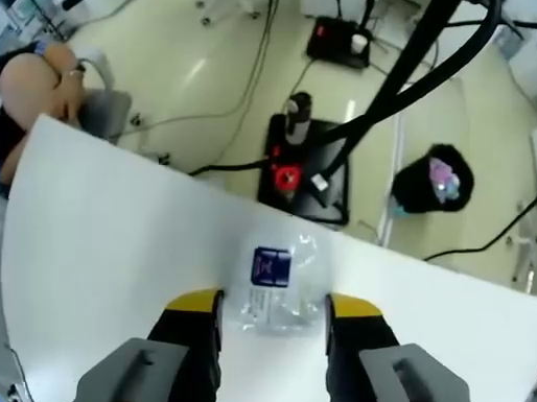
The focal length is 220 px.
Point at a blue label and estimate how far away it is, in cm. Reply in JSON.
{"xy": [272, 264], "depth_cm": 11.3}
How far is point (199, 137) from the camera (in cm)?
99.6
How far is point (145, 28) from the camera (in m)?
1.142
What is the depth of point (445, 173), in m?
0.667
